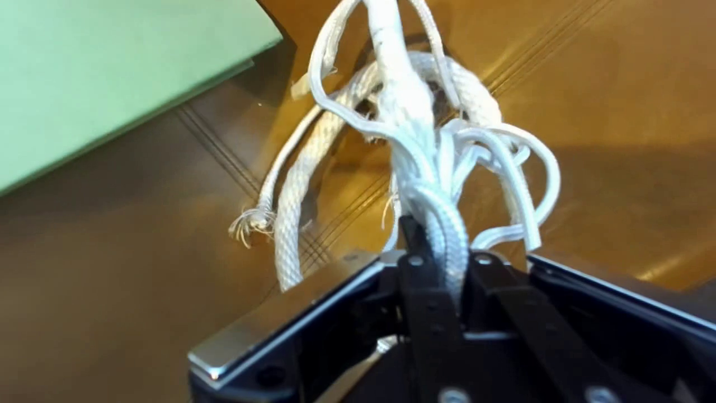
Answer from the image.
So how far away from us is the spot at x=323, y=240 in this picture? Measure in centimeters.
35.2 cm
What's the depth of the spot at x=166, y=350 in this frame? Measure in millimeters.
229 mm
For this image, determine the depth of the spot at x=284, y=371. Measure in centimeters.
8.9 cm
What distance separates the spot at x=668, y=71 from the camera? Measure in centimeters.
29.0 cm
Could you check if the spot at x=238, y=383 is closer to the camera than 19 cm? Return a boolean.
True
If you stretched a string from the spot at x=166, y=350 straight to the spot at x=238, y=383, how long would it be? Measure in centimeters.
17.4 cm
